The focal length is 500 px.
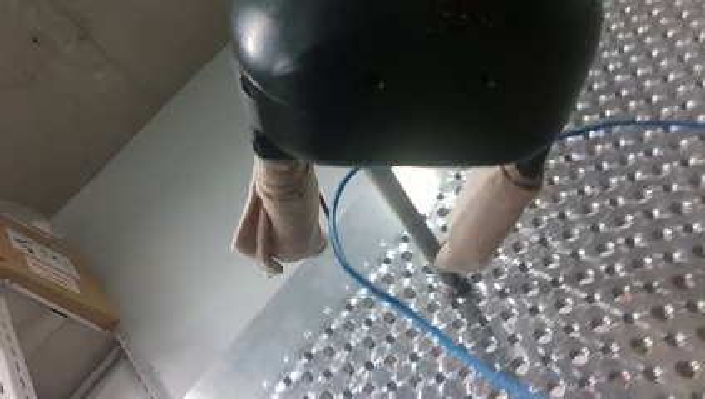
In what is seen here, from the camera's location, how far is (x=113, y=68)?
2.128 m

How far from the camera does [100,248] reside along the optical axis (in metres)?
1.809

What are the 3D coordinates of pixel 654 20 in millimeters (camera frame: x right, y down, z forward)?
(210, -138, 358)

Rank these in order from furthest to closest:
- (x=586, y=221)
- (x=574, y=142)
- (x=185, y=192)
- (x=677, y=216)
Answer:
(x=185, y=192), (x=574, y=142), (x=586, y=221), (x=677, y=216)

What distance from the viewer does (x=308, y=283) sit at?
35.5cm

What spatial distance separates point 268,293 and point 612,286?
113.1 centimetres

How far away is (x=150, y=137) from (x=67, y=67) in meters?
0.401

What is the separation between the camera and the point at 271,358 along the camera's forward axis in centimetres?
33.0

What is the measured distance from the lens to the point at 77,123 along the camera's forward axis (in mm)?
2104

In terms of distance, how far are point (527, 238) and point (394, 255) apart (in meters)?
0.085

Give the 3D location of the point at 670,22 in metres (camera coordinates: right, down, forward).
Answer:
(0.217, -0.134, 0.350)

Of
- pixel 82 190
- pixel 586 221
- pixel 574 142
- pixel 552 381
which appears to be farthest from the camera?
pixel 82 190

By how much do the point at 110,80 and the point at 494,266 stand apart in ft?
7.327

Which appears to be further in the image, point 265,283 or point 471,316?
point 265,283

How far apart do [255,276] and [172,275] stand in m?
0.334

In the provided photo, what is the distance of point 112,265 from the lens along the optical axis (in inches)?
67.38

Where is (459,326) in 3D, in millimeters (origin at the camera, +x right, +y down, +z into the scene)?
(57, 63, 284)

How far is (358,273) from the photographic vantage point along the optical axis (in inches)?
13.33

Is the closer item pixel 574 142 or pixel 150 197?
pixel 574 142

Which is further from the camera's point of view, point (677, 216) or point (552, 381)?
point (677, 216)

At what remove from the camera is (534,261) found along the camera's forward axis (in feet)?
0.941

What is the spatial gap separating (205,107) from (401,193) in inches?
80.28

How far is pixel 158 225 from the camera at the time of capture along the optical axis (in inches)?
68.54
